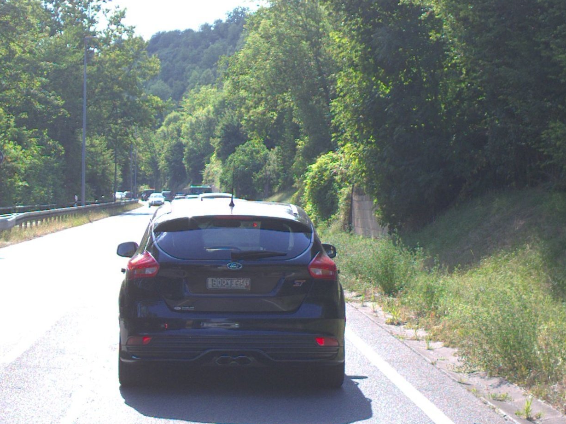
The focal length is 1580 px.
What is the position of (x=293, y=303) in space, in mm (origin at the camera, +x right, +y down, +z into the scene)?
(75, 675, 11694)

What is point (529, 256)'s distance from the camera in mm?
23476

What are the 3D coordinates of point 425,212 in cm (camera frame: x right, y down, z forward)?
(310, 1, 3449)

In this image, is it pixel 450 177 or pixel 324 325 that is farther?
pixel 450 177

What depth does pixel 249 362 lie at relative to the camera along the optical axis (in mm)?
11780

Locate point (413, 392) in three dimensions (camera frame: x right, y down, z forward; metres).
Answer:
(1.01, 1.38, 12.25)

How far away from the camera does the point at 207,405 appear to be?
1130 centimetres

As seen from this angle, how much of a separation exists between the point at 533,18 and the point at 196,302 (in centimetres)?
1377

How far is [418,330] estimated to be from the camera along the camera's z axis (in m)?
18.0

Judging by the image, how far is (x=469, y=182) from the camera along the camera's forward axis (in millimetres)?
35699

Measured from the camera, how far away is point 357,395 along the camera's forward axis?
40.0ft

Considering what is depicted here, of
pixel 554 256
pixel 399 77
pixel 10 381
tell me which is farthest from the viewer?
pixel 399 77

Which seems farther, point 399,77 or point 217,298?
point 399,77

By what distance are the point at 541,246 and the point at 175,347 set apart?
12.9 meters

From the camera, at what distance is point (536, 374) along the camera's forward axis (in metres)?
13.0

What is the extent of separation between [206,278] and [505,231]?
657 inches

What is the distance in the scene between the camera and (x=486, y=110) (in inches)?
1273

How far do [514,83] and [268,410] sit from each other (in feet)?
56.9

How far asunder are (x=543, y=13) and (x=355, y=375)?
1333cm

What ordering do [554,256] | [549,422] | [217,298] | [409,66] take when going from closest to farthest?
[549,422] < [217,298] < [554,256] < [409,66]

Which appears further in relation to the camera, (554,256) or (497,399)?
(554,256)

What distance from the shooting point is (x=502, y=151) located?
105 ft

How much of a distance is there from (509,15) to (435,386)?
45.6ft
